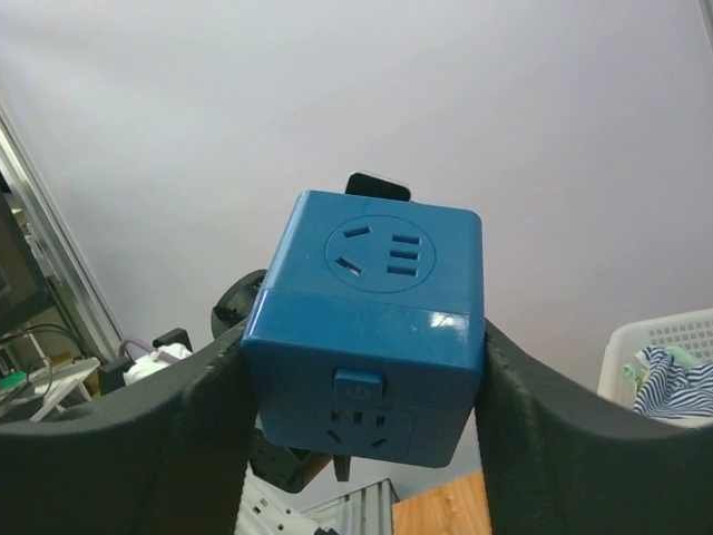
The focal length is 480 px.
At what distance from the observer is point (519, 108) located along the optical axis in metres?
0.696

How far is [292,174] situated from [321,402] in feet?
2.069

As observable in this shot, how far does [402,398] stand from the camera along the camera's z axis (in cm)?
12.0

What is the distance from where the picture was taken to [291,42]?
0.695 meters

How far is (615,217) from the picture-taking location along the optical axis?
0.716m

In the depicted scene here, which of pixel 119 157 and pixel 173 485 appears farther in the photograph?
pixel 119 157

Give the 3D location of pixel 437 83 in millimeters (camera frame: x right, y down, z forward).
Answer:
(119, -271, 695)

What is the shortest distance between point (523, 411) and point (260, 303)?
0.221ft

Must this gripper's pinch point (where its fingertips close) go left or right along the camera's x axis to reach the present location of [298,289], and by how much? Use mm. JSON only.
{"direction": "left", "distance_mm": 18}

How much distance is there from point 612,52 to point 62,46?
31.52 inches

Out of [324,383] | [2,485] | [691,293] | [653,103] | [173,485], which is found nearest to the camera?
[2,485]

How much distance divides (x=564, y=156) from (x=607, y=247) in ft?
0.524

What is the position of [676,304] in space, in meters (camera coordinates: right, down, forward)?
(0.515, 0.060, 0.733)

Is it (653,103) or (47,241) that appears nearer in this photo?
(653,103)

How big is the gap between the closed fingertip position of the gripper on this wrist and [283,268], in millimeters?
36

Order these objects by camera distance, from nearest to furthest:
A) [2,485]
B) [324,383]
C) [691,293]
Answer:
[2,485] < [324,383] < [691,293]

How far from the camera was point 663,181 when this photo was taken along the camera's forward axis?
0.703 metres

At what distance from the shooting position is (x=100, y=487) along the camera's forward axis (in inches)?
2.51

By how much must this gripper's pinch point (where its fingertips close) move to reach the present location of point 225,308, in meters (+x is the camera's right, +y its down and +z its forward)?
(-0.094, 0.010, 0.190)

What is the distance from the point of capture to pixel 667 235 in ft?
2.350

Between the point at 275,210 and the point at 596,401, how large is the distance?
0.685 metres

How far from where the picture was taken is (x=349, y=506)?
2.546ft

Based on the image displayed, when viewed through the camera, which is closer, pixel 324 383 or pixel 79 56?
pixel 324 383

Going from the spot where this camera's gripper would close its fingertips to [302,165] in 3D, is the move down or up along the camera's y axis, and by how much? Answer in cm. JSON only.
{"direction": "up", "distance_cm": 17.1}

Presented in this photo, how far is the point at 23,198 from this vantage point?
2.432 ft

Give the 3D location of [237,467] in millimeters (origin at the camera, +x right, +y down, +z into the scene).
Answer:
(-29, 49, 118)

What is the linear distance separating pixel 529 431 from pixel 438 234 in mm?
67
